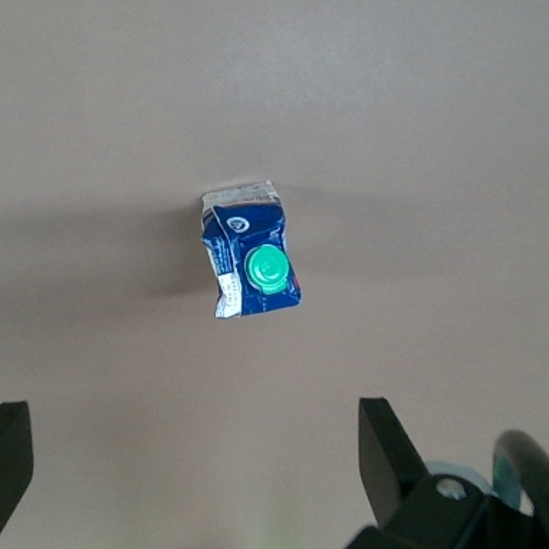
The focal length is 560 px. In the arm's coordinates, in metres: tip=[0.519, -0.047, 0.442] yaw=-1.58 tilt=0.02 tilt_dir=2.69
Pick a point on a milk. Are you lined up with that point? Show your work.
Milk: pixel (250, 263)
Spot straight below the gripper: (217, 241)
Gap right in the image: about 0.024 m
Gap up in the image: about -0.016 m
Image right, in the arm's axes = (cos(yaw), sin(yaw)) = (cos(-1.58), sin(-1.58)) = (-0.009, -1.000)
Image up, in the arm's axes = (-sin(yaw), cos(yaw)) = (1.000, -0.009)
Move = gap right * image right + gap up * image up = 0.024 * (-0.009, -1.000) + (-0.016) * (1.000, -0.009) = (-0.016, -0.024) m
Goal = tip + move = (0.519, -0.047) + (-0.016, -0.024) = (0.503, -0.071) m
Length of the move = sqrt((-0.016)^2 + (-0.024)^2) = 0.029 m
Lined up (within 0.02 m)? 0.029 >= 0.02, so no
